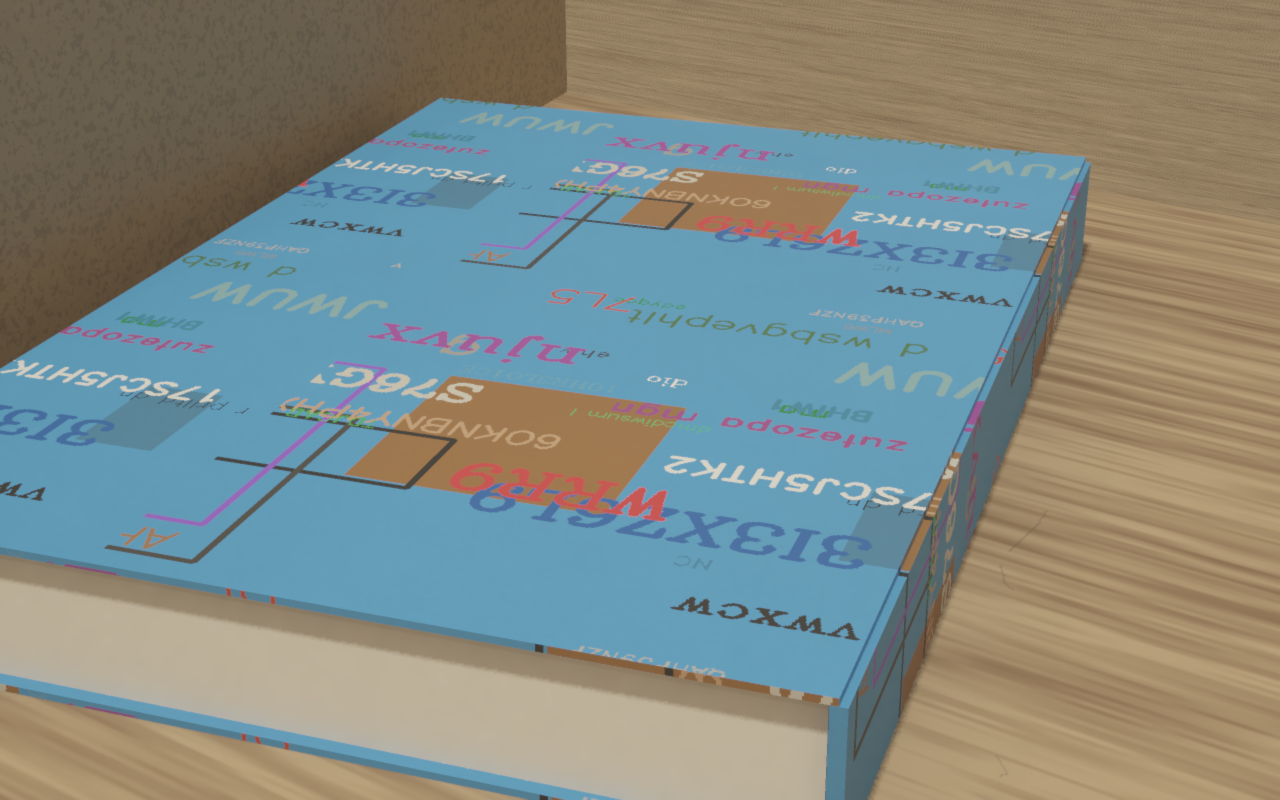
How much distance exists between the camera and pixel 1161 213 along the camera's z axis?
15.60 inches

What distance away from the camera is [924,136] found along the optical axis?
8.541 feet

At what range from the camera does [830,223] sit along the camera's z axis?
32.9 cm

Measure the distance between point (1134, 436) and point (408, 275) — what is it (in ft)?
0.381

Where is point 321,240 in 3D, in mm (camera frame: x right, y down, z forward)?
(-53, -27, 323)

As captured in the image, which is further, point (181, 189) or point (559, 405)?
point (181, 189)

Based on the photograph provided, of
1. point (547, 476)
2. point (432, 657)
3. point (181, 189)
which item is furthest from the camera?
point (181, 189)

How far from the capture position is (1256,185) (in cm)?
240.4

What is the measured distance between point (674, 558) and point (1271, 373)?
0.469 feet

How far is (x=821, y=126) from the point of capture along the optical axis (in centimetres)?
264.9

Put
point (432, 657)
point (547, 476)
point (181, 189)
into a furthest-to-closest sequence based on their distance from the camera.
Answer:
point (181, 189), point (547, 476), point (432, 657)

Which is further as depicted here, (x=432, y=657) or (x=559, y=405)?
(x=559, y=405)

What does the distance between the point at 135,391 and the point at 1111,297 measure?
0.179 m

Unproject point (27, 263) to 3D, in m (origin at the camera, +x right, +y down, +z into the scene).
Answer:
(-0.097, -0.022, 0.306)

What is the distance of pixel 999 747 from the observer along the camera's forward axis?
0.733 feet

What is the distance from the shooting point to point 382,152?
368 millimetres

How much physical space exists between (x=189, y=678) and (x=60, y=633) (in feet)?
0.057

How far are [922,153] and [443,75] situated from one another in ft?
0.375

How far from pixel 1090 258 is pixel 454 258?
0.130 m

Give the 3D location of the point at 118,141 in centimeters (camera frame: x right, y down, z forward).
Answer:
(-8.7, -4.3, 32.2)

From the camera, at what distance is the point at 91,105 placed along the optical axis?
0.315 m

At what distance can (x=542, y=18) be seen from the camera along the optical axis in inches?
18.26
